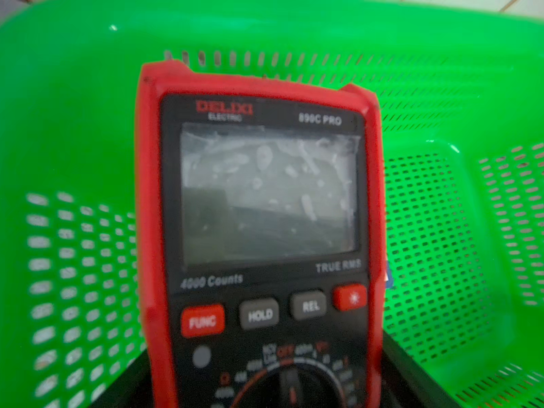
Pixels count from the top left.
Prompt: In this image, is pixel (362, 234) over 5 inches away from the camera? (Y/N)
Response: N

Prompt: Is pixel (466, 244) located more distant from the camera compared to pixel (367, 100)? (Y/N)
Response: Y

Prompt: hey which is further back, pixel (415, 261) or pixel (448, 67)
Response: pixel (415, 261)

Prompt: depth from camera for pixel (418, 173)
[inches]
Response: 8.9 inches

Prompt: What distance is pixel (509, 100) from the camera at (inches)?
Response: 7.2 inches

Prompt: Distance, pixel (448, 67) to pixel (418, 173) (inches)?
Response: 3.9 inches

